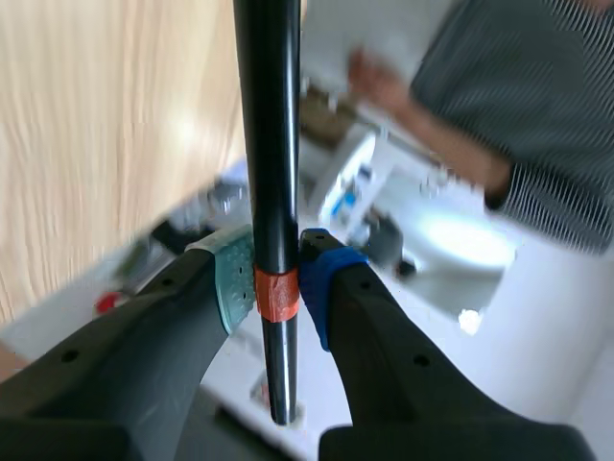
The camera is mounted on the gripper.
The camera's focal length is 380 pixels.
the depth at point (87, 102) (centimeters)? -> That's 21.2 centimeters.
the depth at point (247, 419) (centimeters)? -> That's 228.6 centimeters.
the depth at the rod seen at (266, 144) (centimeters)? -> That's 8.1 centimeters.
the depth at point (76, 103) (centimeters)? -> That's 20.6 centimeters.
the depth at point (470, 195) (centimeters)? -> That's 229.2 centimeters.
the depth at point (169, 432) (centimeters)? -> That's 7.1 centimeters.
